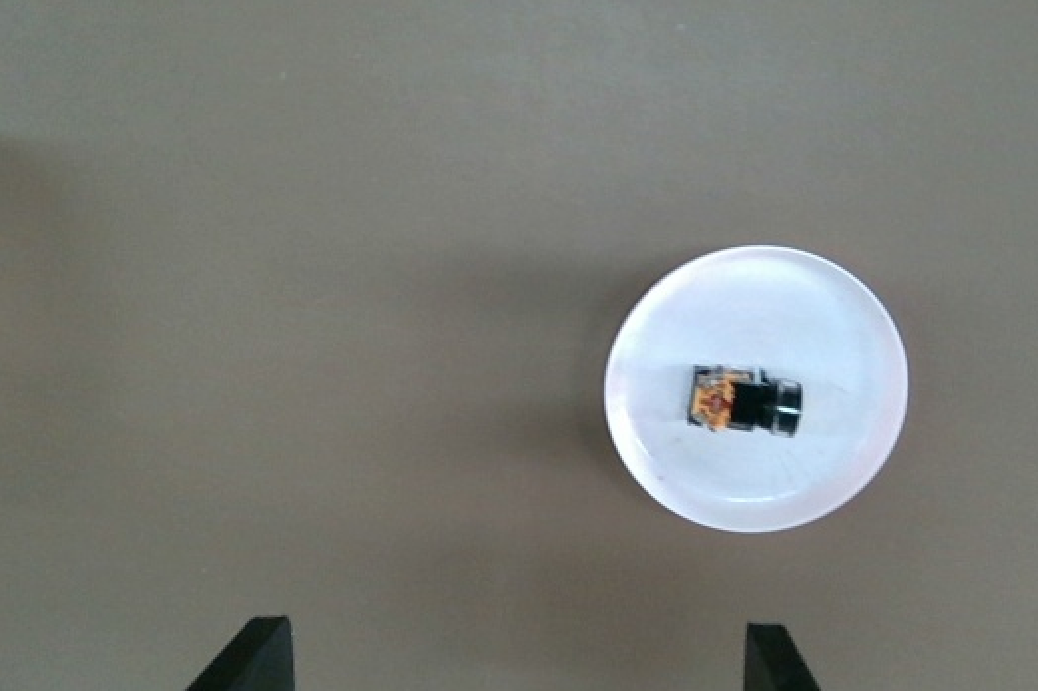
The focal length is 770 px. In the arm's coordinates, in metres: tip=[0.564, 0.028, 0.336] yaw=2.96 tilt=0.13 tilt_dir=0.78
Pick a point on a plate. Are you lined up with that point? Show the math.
Plate: at (781, 313)
Going straight down, the gripper lands at: (594, 337)
Gap right in the image ≈ 0.116 m
Gap up in the image ≈ 0.016 m
Image right, in the arm's axes = (cos(yaw), sin(yaw)) = (cos(2.96), sin(2.96)) = (-0.984, 0.181)
Image up, in the arm's axes = (-sin(yaw), cos(yaw)) = (-0.181, -0.984)
Move = gap right × image right + gap up × image up = 0.116 × (-0.984, 0.181) + 0.016 × (-0.181, -0.984) = (-0.117, 0.005) m
Target = tip + move = (0.564, 0.028) + (-0.117, 0.005) = (0.447, 0.033) m
Distance to move = √((-0.117)² + 0.005²) = 0.117 m
Lined up (within 0.02 m)? 0.117 ≥ 0.02, so no
